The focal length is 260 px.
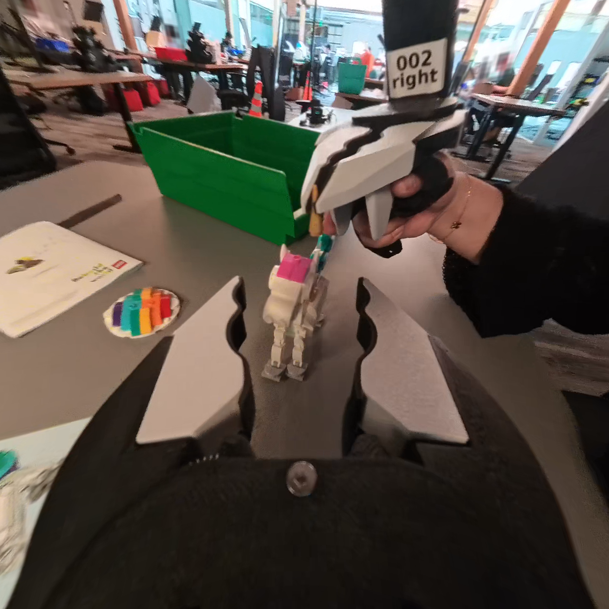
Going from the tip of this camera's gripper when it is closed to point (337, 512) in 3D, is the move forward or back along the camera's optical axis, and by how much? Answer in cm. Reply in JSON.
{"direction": "back", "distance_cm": 10.7}

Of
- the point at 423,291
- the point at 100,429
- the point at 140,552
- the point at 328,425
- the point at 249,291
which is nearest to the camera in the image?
the point at 140,552

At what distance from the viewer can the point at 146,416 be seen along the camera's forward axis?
0.065 m

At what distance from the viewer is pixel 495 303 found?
0.838ft

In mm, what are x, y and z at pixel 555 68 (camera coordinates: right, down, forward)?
(4124, -3869, 4192)

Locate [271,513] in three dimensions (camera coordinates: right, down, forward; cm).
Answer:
(-0.6, 3.7, 4.5)

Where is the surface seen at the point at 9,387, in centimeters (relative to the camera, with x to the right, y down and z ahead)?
(-21.9, 6.1, 18.9)

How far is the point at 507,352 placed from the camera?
0.258m

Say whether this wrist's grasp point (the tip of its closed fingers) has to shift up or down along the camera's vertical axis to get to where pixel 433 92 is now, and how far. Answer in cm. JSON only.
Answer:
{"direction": "up", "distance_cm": 14.4}

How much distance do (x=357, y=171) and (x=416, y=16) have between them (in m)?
0.131

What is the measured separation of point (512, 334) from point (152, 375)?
0.328 metres

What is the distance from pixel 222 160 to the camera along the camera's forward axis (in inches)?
12.17

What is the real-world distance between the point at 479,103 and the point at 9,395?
5074 mm

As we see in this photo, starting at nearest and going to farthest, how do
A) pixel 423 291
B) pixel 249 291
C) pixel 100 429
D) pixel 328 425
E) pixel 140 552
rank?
1. pixel 140 552
2. pixel 100 429
3. pixel 328 425
4. pixel 249 291
5. pixel 423 291

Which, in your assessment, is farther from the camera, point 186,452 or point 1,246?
point 1,246

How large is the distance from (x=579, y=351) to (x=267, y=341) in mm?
1876

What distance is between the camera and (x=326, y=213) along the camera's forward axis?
179 mm

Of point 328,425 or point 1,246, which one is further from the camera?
point 1,246

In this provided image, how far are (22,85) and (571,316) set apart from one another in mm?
2853

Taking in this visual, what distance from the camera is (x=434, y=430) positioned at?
0.206 ft

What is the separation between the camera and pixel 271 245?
359mm

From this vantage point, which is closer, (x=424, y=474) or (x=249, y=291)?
(x=424, y=474)

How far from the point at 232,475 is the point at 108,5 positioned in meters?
7.725

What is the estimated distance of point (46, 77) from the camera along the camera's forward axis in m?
1.817

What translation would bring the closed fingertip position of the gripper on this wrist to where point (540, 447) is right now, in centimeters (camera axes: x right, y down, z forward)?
(17.8, 12.3, 4.1)

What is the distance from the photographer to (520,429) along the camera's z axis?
202mm

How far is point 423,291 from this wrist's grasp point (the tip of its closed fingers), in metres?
0.221
